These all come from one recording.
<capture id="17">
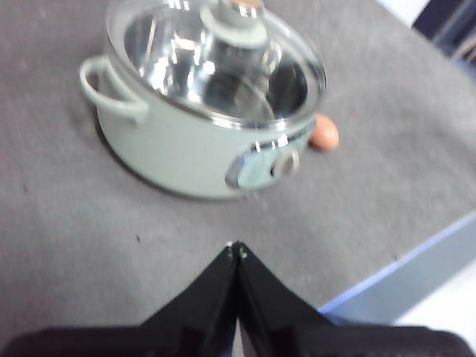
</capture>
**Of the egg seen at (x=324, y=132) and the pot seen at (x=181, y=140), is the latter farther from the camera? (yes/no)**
no

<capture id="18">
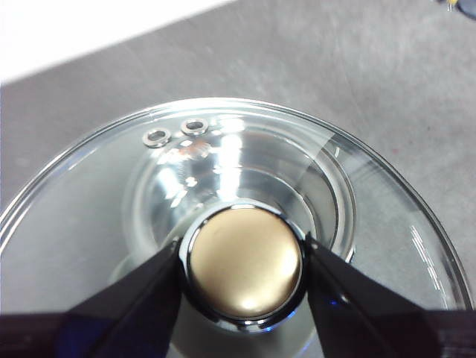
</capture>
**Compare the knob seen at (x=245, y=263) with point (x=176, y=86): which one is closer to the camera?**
the knob seen at (x=245, y=263)

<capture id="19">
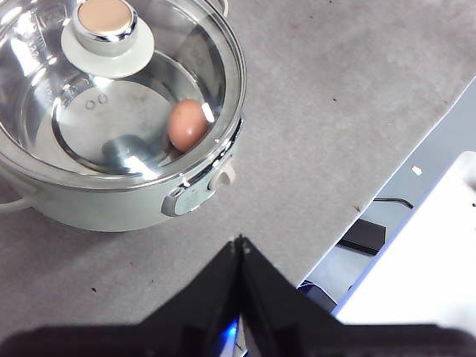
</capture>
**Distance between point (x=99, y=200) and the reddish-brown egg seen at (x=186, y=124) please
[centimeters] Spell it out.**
twelve centimetres

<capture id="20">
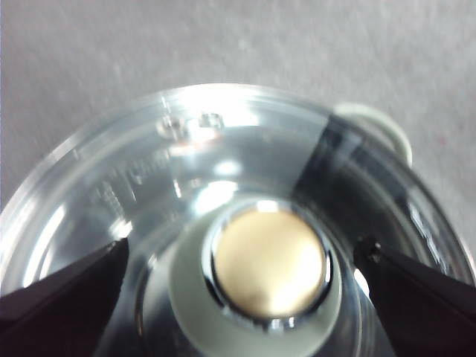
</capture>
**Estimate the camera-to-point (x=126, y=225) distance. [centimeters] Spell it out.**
twenty-three centimetres

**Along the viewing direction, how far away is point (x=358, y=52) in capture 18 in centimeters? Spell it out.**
seventy-three centimetres

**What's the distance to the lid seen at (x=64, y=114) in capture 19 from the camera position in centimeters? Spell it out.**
forty-two centimetres

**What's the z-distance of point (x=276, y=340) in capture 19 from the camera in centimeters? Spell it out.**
seven centimetres

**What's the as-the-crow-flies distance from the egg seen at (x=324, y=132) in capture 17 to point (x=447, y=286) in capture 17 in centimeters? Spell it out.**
twenty-six centimetres

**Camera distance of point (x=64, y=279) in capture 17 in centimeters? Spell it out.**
thirty-four centimetres

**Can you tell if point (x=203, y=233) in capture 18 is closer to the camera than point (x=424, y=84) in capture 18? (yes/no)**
yes

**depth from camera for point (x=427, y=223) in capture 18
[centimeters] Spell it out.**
eighteen centimetres

